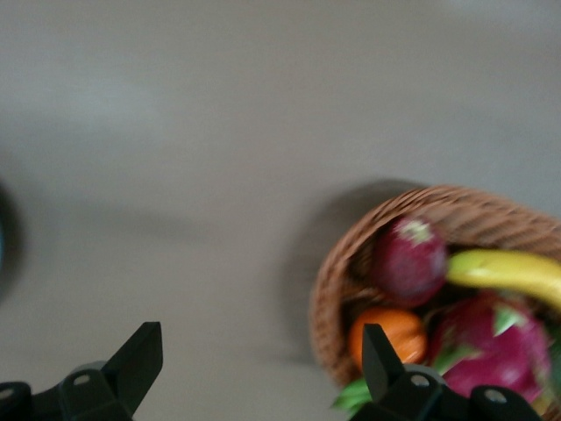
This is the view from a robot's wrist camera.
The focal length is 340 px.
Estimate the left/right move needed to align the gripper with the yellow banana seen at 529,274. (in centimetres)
I'd say 25 centimetres to the right.

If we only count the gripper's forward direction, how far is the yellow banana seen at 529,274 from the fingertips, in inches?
Approx. 6 inches.

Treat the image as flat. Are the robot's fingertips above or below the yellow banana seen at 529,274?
The robot's fingertips appear below the yellow banana seen at 529,274 in the image.

